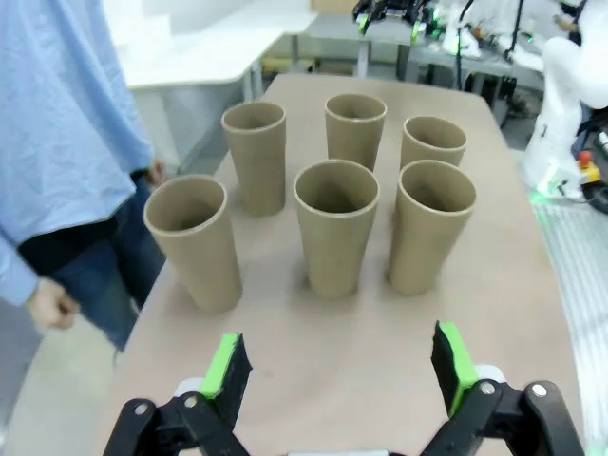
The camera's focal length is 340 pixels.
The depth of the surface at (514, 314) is 399 mm.
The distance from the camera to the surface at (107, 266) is 618 mm.
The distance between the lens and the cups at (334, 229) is 321 mm.
